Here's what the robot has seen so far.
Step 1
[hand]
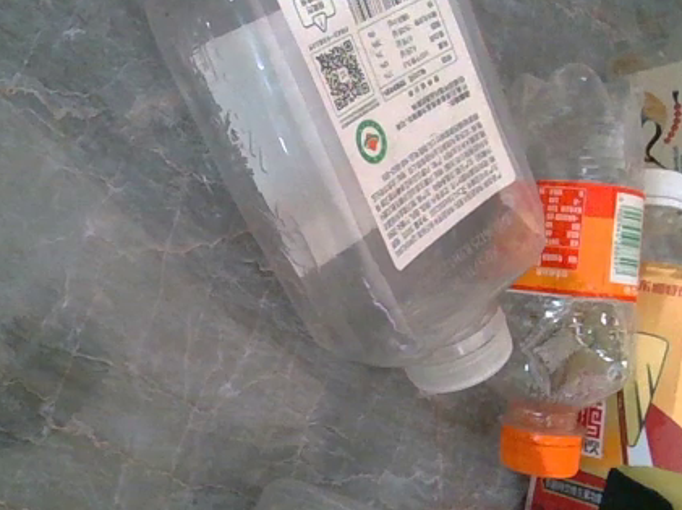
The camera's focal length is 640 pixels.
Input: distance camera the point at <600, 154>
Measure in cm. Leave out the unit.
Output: 23.9
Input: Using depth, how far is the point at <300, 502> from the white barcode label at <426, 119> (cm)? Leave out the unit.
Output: 12.4
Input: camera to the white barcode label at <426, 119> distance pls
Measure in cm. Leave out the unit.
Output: 19.8
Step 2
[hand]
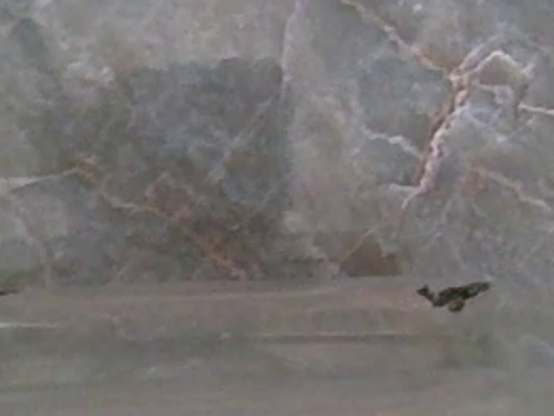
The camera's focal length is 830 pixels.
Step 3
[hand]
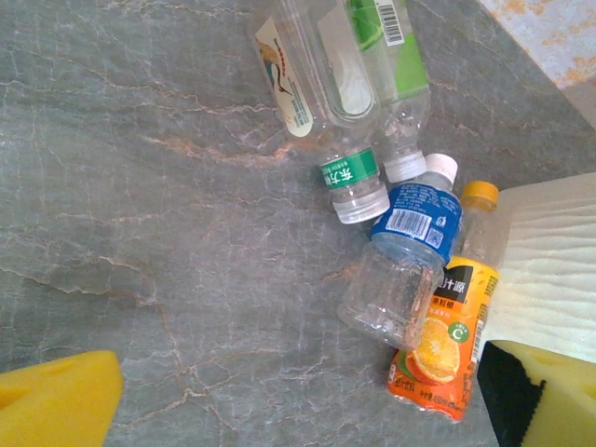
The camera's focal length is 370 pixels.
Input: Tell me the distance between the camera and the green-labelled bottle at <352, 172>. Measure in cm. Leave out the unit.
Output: 25.5
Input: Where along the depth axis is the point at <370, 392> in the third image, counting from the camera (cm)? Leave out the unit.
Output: 31.2
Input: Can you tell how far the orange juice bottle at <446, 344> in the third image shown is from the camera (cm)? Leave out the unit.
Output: 28.3
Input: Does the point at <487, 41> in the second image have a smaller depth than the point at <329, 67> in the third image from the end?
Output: Yes
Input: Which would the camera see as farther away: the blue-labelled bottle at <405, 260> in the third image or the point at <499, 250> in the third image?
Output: point at <499, 250> in the third image
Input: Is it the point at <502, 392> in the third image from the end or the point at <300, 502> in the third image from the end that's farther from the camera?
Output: point at <502, 392> in the third image from the end
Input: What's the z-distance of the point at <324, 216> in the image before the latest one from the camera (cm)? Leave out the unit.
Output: 10.1
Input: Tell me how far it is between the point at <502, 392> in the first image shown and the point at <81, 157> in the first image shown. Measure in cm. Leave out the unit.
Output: 17.9
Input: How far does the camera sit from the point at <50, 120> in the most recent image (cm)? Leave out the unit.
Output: 20.6
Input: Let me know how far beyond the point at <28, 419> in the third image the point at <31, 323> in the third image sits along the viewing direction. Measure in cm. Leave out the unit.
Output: 12.9
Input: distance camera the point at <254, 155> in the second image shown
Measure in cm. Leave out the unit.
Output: 9.9
